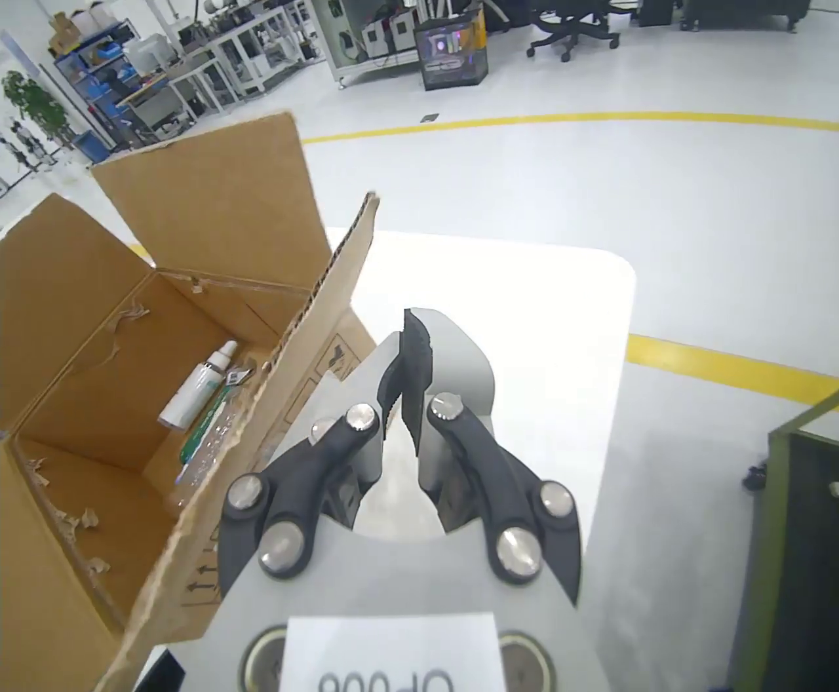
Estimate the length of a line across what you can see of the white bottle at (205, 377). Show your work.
Actual size ≈ 13.5 cm
Edge pixels: (170, 426), (233, 340)
Size in pixels = √((233 - 170)² + (426 - 340)²) = 107 px
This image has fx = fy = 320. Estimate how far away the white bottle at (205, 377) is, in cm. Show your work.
Distance from the camera = focal length × actual size / size in pixels = 320 × 13.5 / 107 = 40.4 cm
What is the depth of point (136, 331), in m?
0.372
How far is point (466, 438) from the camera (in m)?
0.077
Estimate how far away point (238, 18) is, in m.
3.718
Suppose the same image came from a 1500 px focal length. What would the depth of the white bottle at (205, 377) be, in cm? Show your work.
Distance from the camera = focal length × actual size / size in pixels = 1500 × 13.5 / 107 = 189.3 cm
